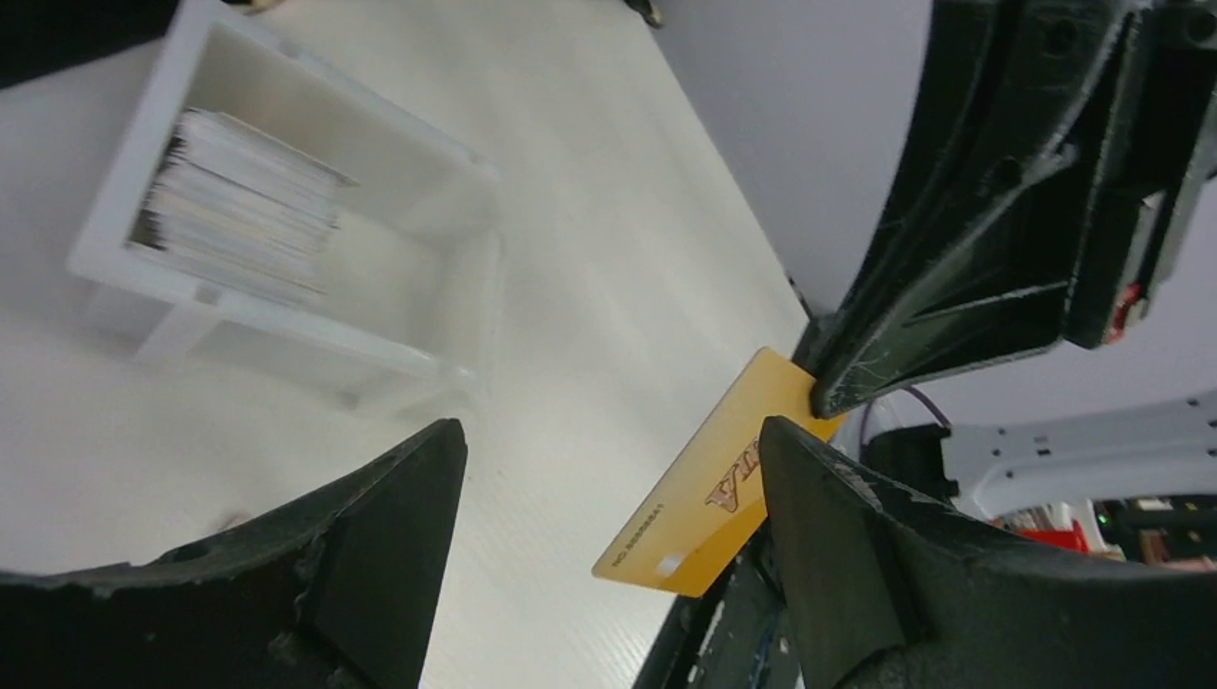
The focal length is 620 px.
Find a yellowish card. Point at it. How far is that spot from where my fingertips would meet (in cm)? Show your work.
Where the fingertips would meet: pixel (610, 424), depth ≈ 14.9 cm
Yellowish card: pixel (699, 516), depth ≈ 19.2 cm
Forward = object depth − fingertip depth = 19.2 − 14.9 = 4.3 cm
Right of the fingertips ≈ 2.7 cm
Down from the fingertips ≈ 3.4 cm
Straight-line distance = √(forward² + right² + down²) = √(4.3² + 2.7² + 3.4²) = 6.1 cm
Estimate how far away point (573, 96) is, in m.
0.507
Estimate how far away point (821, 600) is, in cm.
10.3
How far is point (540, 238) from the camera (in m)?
0.434
